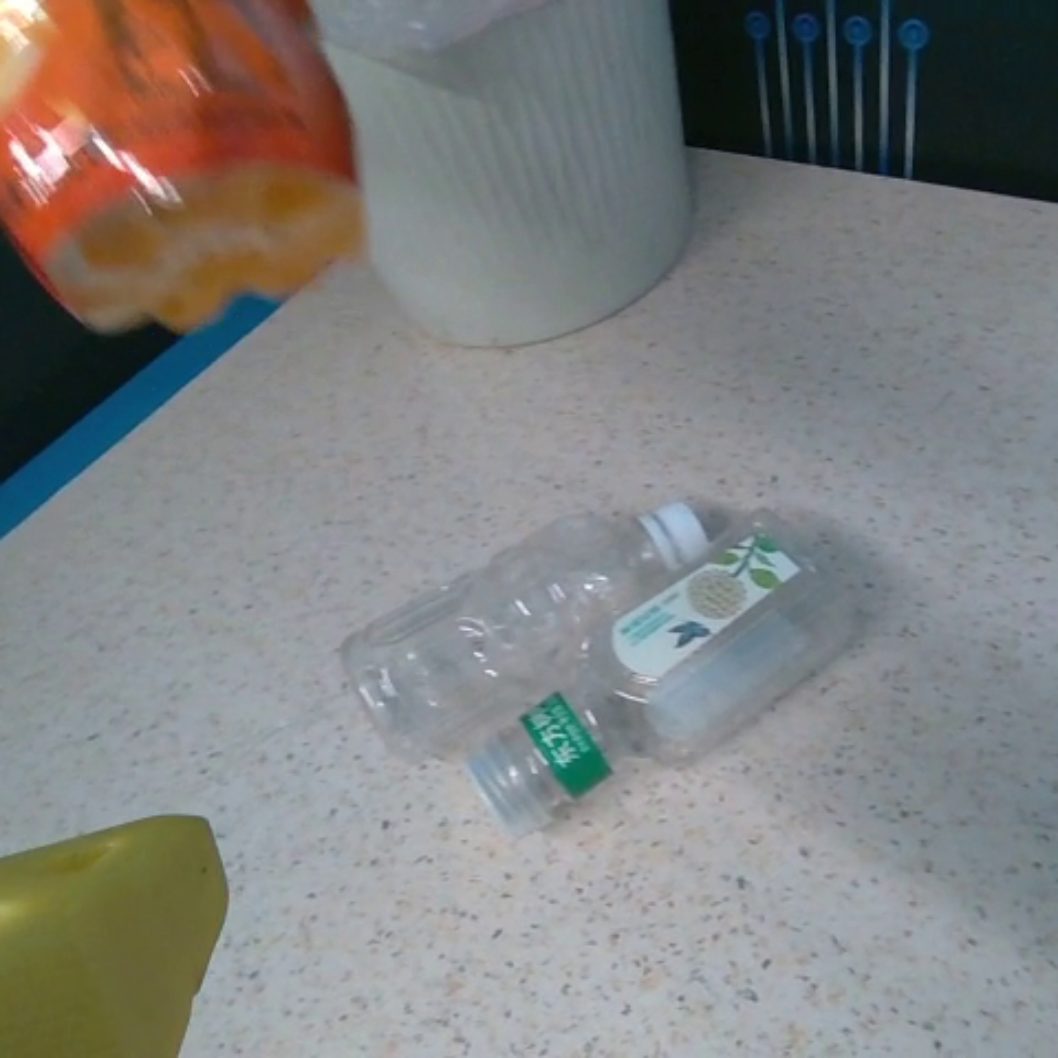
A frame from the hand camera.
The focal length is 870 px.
Someone named the side of the white-capped bottle seen at <477, 642> that the green-banded bottle seen at <743, 662> is on and got it wrong. Which side did they name, right or left?
left
Judging sizes from this photo as if everything were the same distance away, would you overestimate or underestimate the size of the green-banded bottle seen at <743, 662> relative to the held orange bottle seen at <168, 146>?
underestimate
If a waterline drawn on the image rose steadily from its bottom edge, which of the held orange bottle seen at <168, 146> or the white-capped bottle seen at <477, 642> would it reach first?
the white-capped bottle
Sweeping your gaze from the left side of the picture, which of the green-banded bottle seen at <743, 662> or the held orange bottle seen at <168, 146> would you notice later?
the green-banded bottle
With y growing downward, would a filter keeping objects whose y is greater than the y of the held orange bottle seen at <168, 146> keep the white-capped bottle seen at <477, 642>?
yes
Someone ordered these by distance from the lens, farthest first: the held orange bottle seen at <168, 146>, then the green-banded bottle seen at <743, 662>. Is that correct or wrong?
wrong
